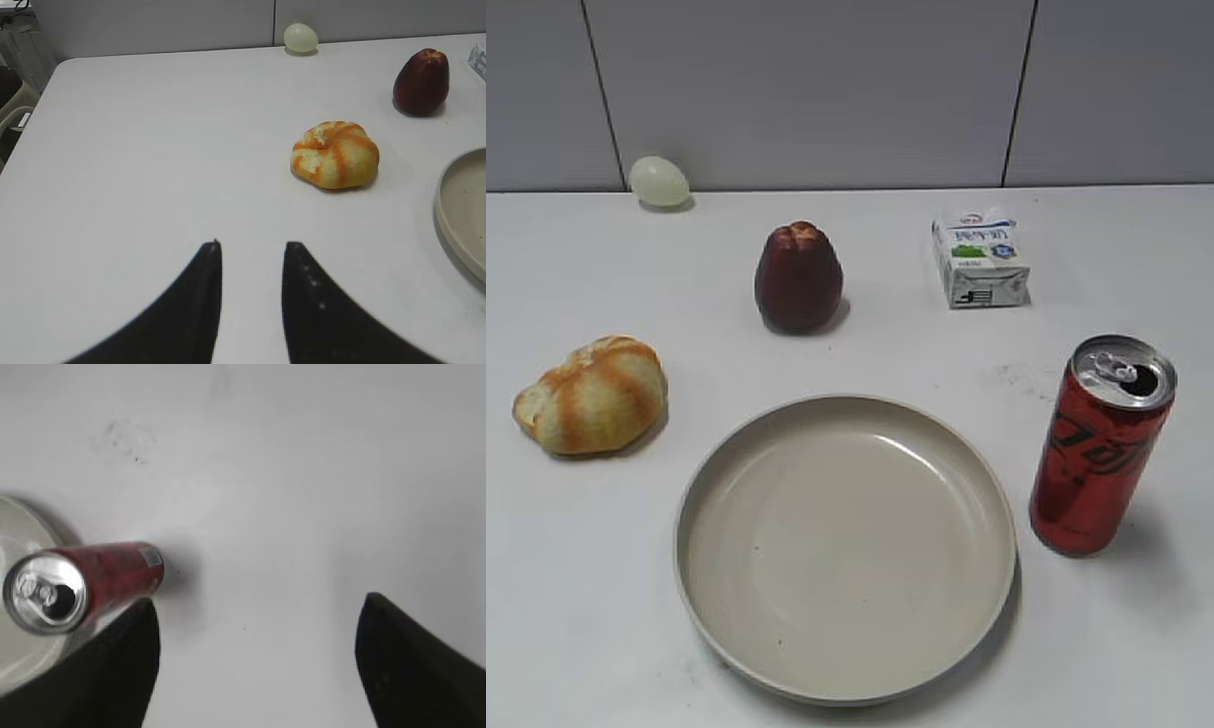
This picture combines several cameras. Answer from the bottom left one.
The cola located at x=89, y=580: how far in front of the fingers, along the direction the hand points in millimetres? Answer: About 122 mm
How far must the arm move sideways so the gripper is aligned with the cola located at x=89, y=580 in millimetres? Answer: Left 103 mm
